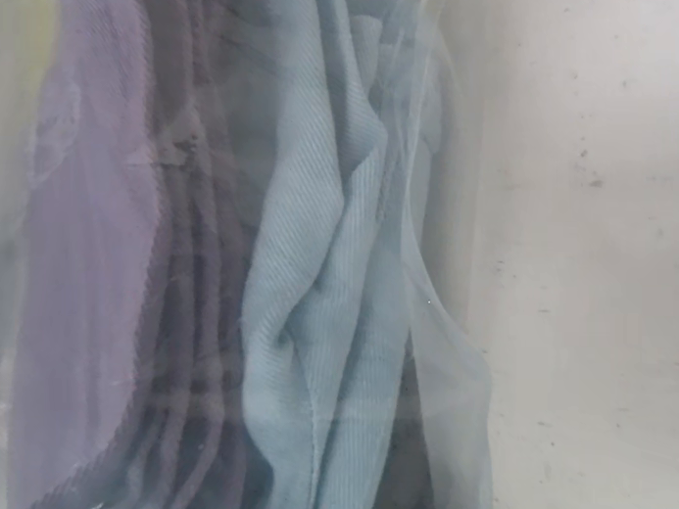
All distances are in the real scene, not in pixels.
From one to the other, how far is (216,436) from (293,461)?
0.85 inches

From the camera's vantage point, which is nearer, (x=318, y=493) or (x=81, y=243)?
(x=318, y=493)

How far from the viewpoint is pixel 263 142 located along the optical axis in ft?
0.66

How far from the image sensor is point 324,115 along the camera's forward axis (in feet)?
0.66

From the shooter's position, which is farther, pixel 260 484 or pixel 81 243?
pixel 81 243

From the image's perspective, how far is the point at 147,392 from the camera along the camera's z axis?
0.578 feet

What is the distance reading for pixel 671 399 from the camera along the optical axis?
0.16 m

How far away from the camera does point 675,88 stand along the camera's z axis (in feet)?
0.56

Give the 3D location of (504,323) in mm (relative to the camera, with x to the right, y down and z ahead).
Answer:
(51, 20, 200)

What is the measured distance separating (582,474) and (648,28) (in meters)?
0.12

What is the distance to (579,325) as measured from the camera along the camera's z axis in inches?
7.13

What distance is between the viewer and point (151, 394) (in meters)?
0.18

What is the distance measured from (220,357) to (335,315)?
1.31 inches

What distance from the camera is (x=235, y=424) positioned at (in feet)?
0.59

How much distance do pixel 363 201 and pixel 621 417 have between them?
0.302 ft

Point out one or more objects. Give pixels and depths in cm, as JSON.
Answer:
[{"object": "light blue trousers", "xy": [315, 228], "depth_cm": 19.2}]

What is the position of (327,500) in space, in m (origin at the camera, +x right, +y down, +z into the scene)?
(-0.002, 0.063, 0.183)
